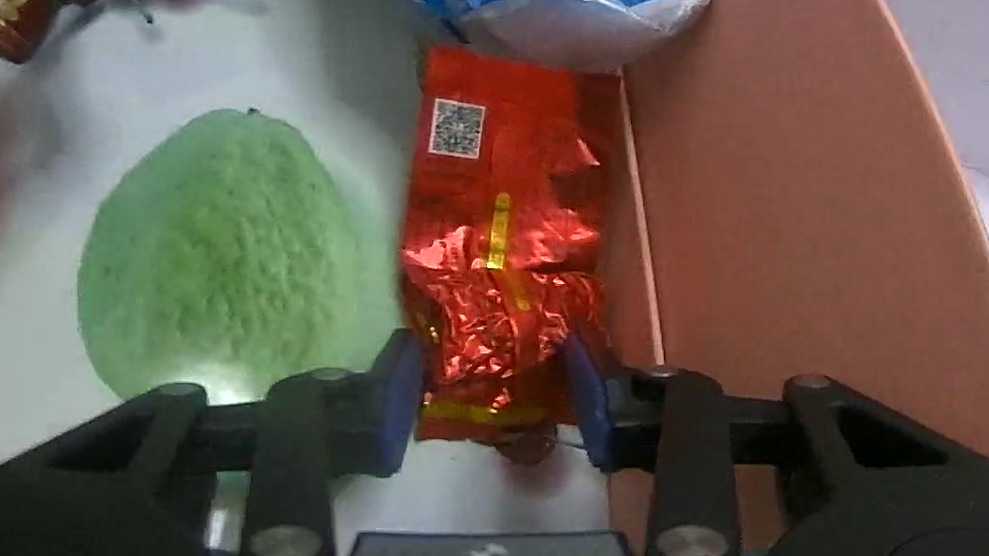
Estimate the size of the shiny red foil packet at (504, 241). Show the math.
True size ≈ 10.1 cm
Edges: (485, 441), (521, 63)
Size in the image = sqrt((521 - 485)^2 + (441 - 63)^2) = 380 px
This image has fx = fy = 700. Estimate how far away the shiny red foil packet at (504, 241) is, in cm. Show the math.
Distance from the camera = focal length * true size / size in the image = 700 * 10.1 / 380 = 18.6 cm
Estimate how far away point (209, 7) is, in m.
0.212
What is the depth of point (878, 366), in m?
0.104
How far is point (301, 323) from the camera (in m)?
0.170
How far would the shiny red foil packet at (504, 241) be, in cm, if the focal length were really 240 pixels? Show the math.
Distance from the camera = focal length * true size / size in the image = 240 * 10.1 / 380 = 6.4 cm
